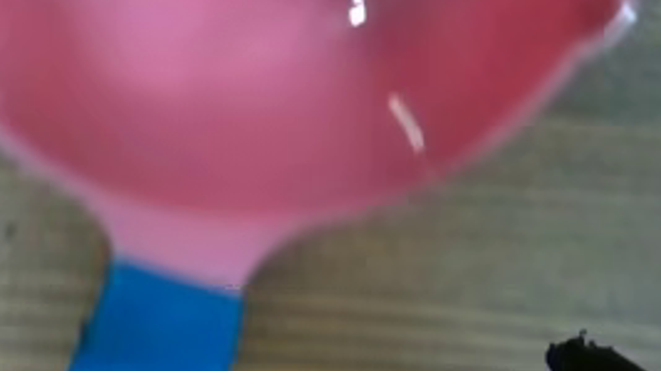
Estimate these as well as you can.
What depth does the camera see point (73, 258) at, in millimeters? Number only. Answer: 126
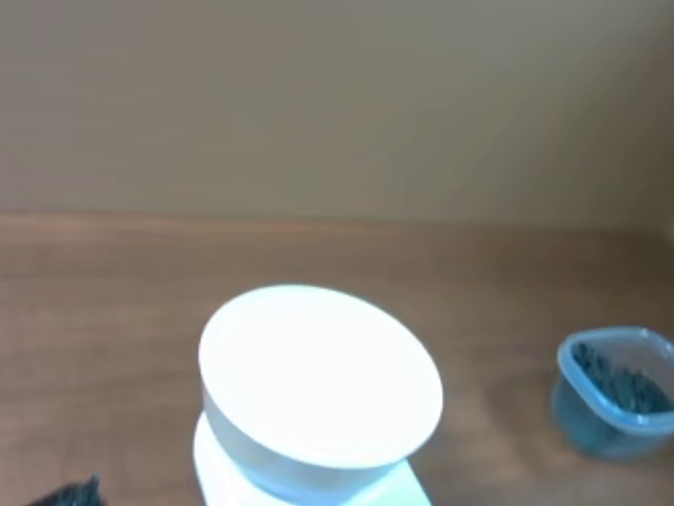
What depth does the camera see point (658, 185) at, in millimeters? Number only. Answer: 1005
